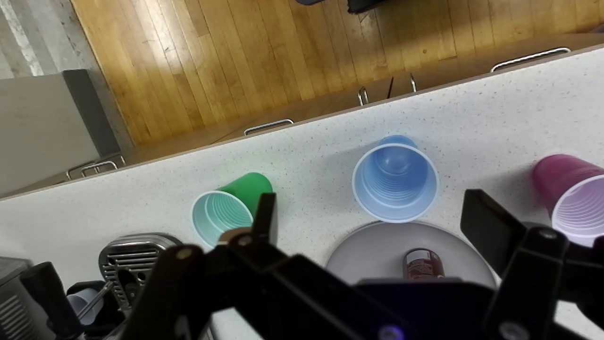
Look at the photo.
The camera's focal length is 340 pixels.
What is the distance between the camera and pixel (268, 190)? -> Around 53.6 centimetres.
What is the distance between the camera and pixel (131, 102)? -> Around 159.7 centimetres.
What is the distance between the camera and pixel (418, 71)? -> Around 118.8 centimetres.
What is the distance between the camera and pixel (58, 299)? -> Around 47.3 centimetres.
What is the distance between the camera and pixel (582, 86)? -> Around 40.0 centimetres.
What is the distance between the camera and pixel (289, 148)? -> Around 52.2 centimetres.
